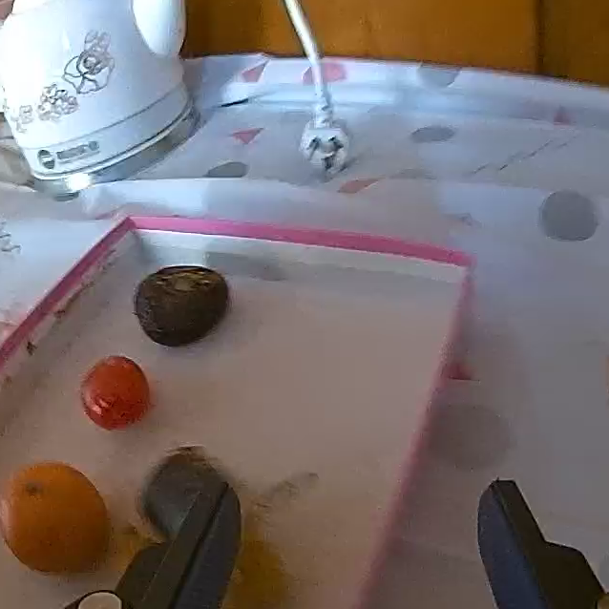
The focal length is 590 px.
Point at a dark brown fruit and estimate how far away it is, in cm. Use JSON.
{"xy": [181, 301], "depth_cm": 24.8}
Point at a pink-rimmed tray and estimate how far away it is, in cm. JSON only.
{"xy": [309, 391], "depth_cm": 23.1}
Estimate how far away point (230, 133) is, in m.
0.43
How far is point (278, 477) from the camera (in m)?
0.20
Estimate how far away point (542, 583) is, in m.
0.08
